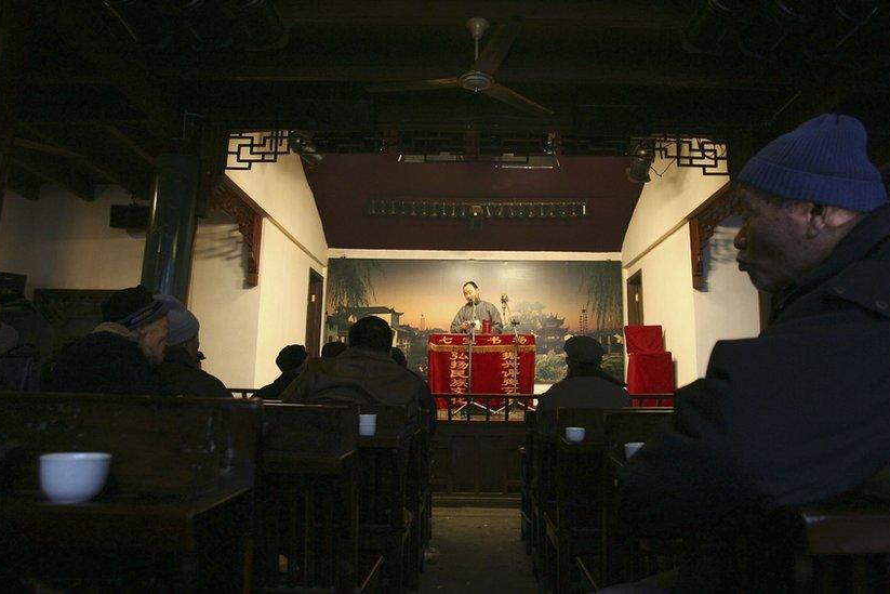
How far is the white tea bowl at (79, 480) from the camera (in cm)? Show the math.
Opposite edges: (38, 475), (108, 475)
Real size ≈ 11.9 cm
Size in pixels = 108 - 38 = 70 px
Focal length ≈ 600 px
Depth = focal length · real size / size in pixels = 600 · 11.9 / 70 = 102.0 cm
